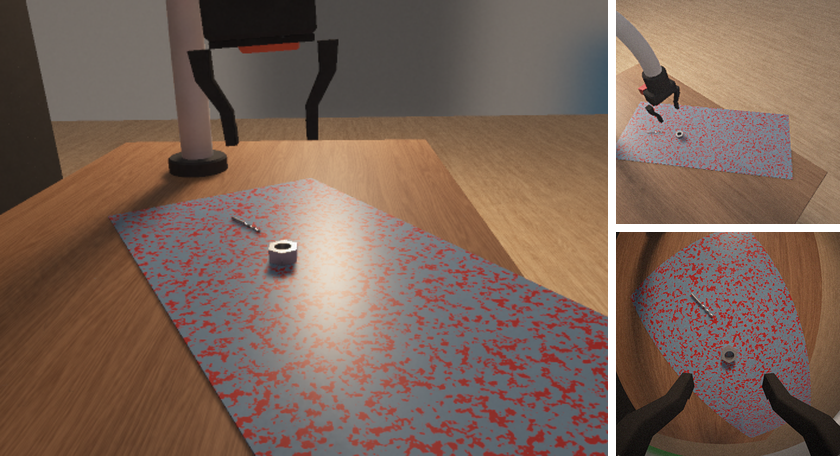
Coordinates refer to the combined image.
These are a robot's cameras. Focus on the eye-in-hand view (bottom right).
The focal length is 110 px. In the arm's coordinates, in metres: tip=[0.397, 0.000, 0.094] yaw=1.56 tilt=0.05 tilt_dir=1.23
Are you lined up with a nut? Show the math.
Nut: pixel (729, 358)
Going straight down, the gripper lands at: (725, 343)
Error right in the image ≈ 0.008 m
Error up in the image ≈ -0.027 m
Image right, in the arm's axes = (cos(yaw), sin(yaw)) = (cos(1.56), sin(1.56)) = (0.011, 1.000)
Image up, in the arm's axes = (-sin(yaw), cos(yaw)) = (-1.000, 0.011)
Move = error right · image right + error up · image up = 0.008 · (0.011, 1.000) + (-0.027) · (-1.000, 0.011) = (0.027, 0.008) m
New position = tip + move = (0.397, 0.000) + (0.027, 0.008) = (0.424, 0.008) m
Distance to move = √(0.027² + 0.008²) = 0.028 m
Lined up (within 0.02 m)? 0.028 ≥ 0.02, so no
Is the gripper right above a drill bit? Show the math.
Drill bit: pixel (701, 304)
Going straight down, the gripper lands at: (725, 343)
Error right in the image ≈ -0.039 m
Error up in the image ≈ 0.068 m
Image right, in the arm's axes = (cos(yaw), sin(yaw)) = (cos(1.56), sin(1.56)) = (0.011, 1.000)
Image up, in the arm's axes = (-sin(yaw), cos(yaw)) = (-1.000, 0.011)
Move = error right · image right + error up · image up = -0.039 · (0.011, 1.000) + 0.068 · (-1.000, 0.011) = (-0.068, -0.038) m
New position = tip + move = (0.397, 0.000) + (-0.068, -0.038) = (0.329, -0.038) m
Distance to move = √((-0.068)² + (-0.038)²) = 0.078 m
Lined up (within 0.02 m)? 0.078 ≥ 0.02, so no
